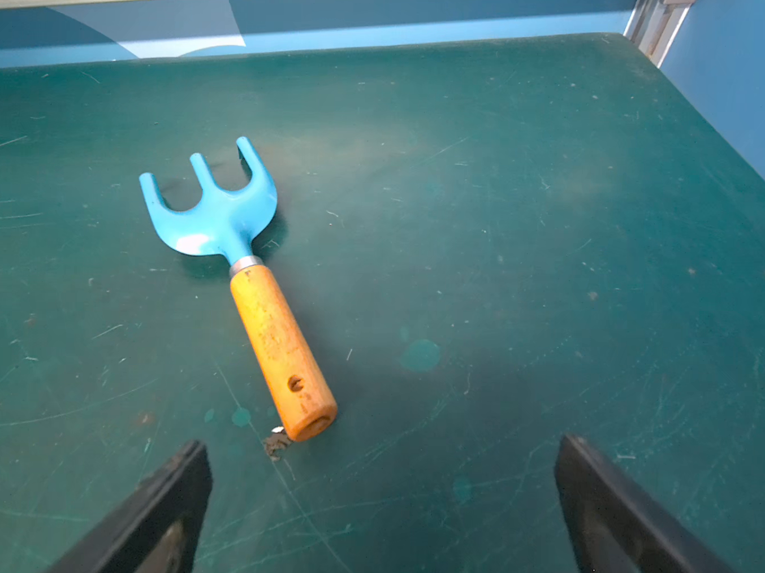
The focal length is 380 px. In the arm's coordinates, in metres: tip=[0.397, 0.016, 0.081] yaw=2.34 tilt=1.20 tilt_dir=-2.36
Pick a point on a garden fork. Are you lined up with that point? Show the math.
Garden fork: at (250, 286)
Going straight down, the gripper lands at: (380, 519)
Error right in the image ≈ -0.064 m
Error up in the image ≈ 0.087 m
Image right, in the arm's axes = (cos(yaw), sin(yaw)) = (cos(2.34), sin(2.34)) = (-0.696, 0.718)
Image up, in the arm's axes = (-sin(yaw), cos(yaw)) = (-0.718, -0.696)
Move = error right * image right + error up * image up = -0.064 * (-0.696, 0.718) + 0.087 * (-0.718, -0.696) = (-0.018, -0.107) m
Target = tip + move = (0.397, 0.016) + (-0.018, -0.107) = (0.379, -0.091) m
Distance to move = sqrt((-0.018)^2 + (-0.107)^2) = 0.109 m
Lined up (within 0.02 m)? 0.109 >= 0.02, so no
